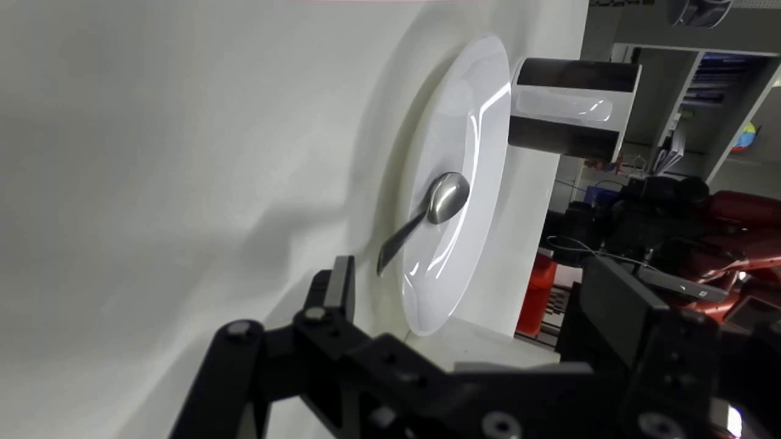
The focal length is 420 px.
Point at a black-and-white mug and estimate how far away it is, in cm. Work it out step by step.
Location: (573, 95)
Edge pixels: (564, 154), (579, 60)
Size in the image = √((579 − 564)² + (154 − 60)²) = 95 px
Real size ≈ 8.3 cm
Depth = focal length × real size ÷ size in the image = 420 × 8.3 ÷ 95 = 36.7 cm
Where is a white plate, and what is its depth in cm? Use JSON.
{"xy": [459, 141], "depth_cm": 27.3}
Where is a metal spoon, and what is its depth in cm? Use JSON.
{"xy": [448, 189], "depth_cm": 25.4}
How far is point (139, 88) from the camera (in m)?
0.09
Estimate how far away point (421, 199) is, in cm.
23.7
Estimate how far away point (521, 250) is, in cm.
77.6
